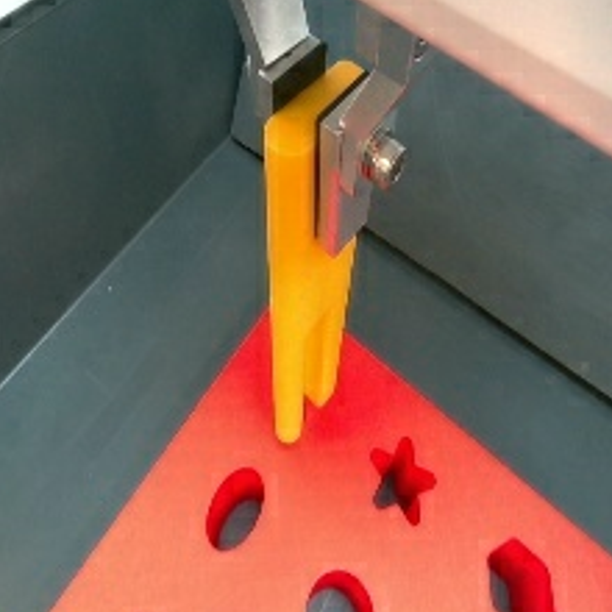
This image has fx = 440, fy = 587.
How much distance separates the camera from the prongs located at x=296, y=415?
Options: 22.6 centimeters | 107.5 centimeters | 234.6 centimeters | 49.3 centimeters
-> 22.6 centimeters
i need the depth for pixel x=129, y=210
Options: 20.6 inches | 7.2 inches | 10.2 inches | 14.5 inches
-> 14.5 inches
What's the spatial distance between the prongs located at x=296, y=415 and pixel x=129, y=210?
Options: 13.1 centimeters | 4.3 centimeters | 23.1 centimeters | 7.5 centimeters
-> 23.1 centimeters
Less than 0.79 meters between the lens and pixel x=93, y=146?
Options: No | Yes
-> Yes
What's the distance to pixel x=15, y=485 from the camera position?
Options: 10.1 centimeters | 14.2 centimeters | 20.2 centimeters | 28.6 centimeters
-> 28.6 centimeters
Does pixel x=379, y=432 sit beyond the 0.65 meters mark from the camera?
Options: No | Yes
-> No
